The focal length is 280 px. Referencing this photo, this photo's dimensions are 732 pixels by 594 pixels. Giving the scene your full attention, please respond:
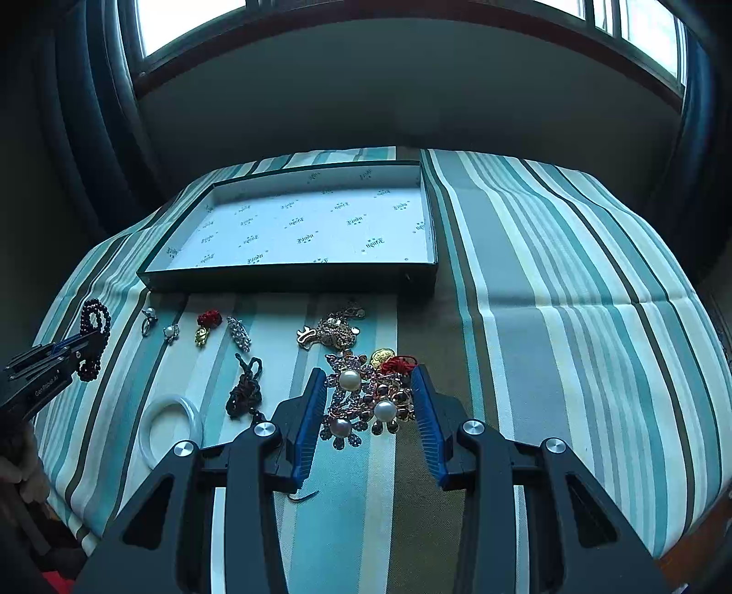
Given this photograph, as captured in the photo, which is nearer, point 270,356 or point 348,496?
point 348,496

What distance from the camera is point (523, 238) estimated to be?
0.906 ft

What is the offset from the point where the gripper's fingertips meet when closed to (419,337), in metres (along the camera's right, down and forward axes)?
(0.037, -0.013, 0.079)

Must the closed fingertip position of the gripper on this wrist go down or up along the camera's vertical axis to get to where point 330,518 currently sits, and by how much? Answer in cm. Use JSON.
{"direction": "down", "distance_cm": 9.1}

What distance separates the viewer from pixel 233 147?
2.348ft

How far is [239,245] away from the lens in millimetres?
307

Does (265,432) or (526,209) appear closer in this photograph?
(265,432)

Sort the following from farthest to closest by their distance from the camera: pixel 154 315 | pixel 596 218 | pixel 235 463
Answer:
1. pixel 596 218
2. pixel 154 315
3. pixel 235 463

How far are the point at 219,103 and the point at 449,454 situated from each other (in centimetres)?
96.4

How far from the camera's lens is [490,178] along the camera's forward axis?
0.411 meters

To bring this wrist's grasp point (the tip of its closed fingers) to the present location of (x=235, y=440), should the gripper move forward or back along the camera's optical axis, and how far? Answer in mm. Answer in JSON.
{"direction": "back", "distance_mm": 59}

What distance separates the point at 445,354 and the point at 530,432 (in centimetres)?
8.5

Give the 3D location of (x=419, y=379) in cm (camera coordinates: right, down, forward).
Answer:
(2.1, 3.0, 11.2)

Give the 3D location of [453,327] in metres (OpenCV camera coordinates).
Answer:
(0.065, 0.016, 0.210)

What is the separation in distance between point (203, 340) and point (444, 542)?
242 mm

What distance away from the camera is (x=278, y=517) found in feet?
0.433

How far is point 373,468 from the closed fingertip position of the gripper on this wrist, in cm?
6.6

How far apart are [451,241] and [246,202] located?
1.002ft

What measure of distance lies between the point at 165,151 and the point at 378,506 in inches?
44.78

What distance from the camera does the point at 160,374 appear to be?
0.202 m

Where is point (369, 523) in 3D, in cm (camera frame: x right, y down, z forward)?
(0.0, 12.7, 12.9)

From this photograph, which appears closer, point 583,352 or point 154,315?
point 583,352

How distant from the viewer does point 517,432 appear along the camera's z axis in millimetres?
153

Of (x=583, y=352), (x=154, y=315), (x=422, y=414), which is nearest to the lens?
(x=422, y=414)

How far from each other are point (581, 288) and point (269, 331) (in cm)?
30.0

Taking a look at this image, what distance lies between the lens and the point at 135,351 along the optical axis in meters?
0.221

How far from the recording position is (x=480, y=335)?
7.98 inches
